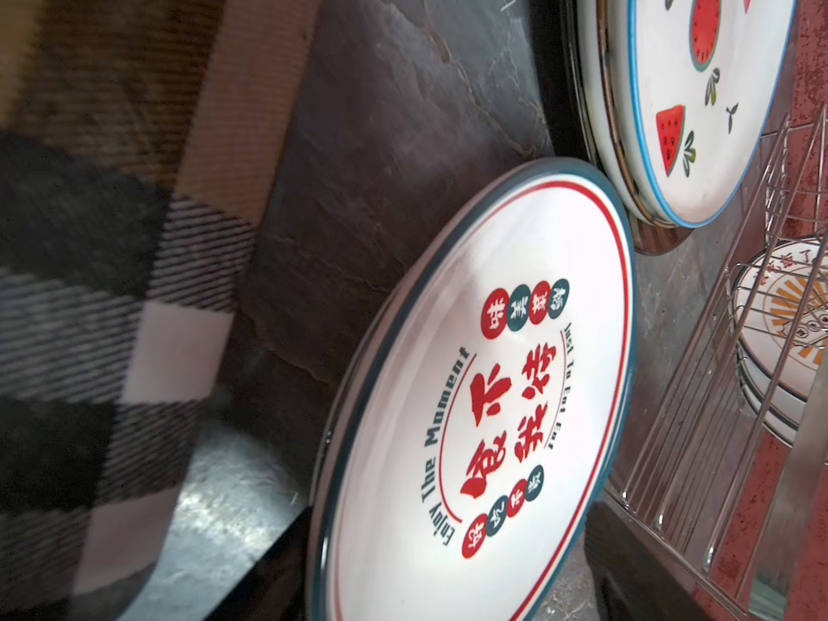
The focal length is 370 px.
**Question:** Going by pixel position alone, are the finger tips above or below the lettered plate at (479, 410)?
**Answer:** Below.

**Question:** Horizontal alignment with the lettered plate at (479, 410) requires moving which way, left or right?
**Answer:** Right.

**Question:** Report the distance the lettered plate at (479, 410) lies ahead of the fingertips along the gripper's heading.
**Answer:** 5.6 centimetres.

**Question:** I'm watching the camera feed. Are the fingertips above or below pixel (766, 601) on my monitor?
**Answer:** Above.

